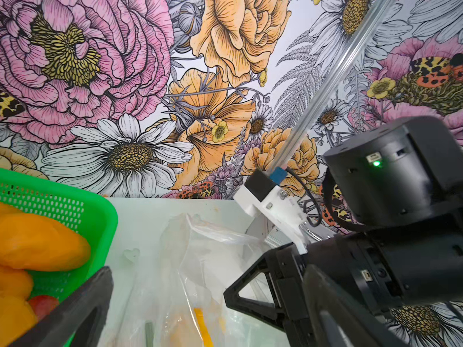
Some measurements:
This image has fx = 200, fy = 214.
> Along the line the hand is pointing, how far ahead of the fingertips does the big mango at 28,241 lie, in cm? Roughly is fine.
12 cm.
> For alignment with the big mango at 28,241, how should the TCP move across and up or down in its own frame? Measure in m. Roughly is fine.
It's 0.24 m to the left and 0.11 m down in the gripper's frame.
